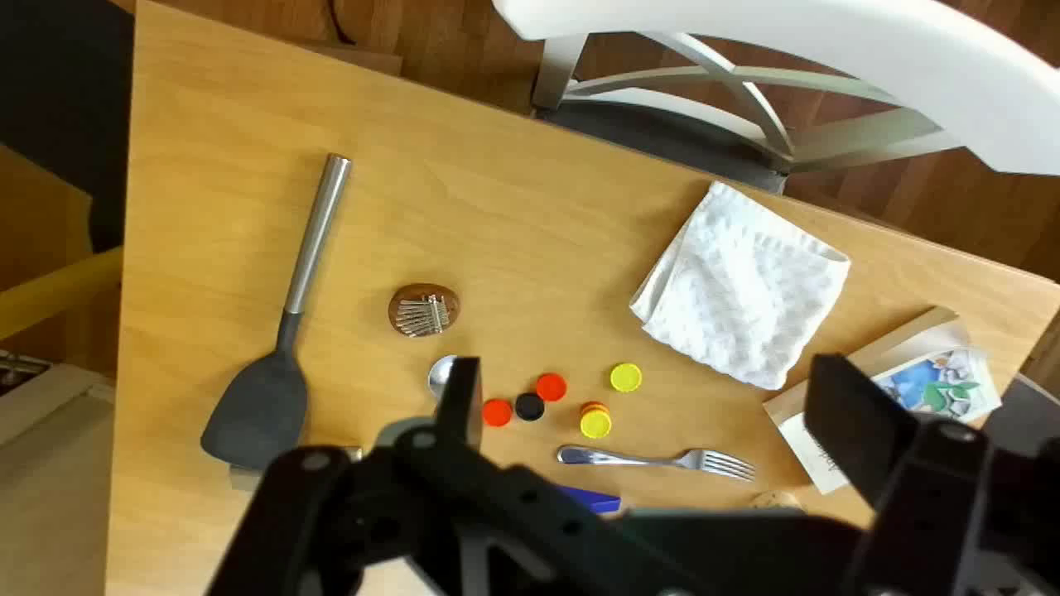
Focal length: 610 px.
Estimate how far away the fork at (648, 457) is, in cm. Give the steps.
Actual span ≈ 21.3 cm
Edge pixels: (559, 449), (754, 468)
Span in the image = √((754 − 559)² + (468 − 449)²) = 196 px
Depth = focal length × actual span / span in the image = 610 × 21.3 / 196 = 66.3 cm
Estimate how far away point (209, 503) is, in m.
0.71
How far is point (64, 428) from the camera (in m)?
1.35
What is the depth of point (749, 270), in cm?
56.3
